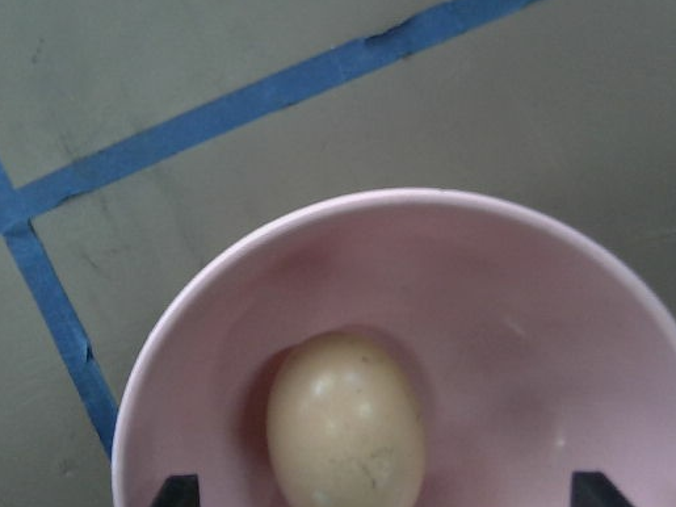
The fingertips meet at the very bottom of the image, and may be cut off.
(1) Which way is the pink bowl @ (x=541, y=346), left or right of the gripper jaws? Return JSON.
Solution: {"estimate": "right"}
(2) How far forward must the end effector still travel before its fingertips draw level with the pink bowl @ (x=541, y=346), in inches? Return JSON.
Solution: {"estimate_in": 0.2}
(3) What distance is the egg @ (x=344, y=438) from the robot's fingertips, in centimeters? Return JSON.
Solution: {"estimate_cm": 1.7}
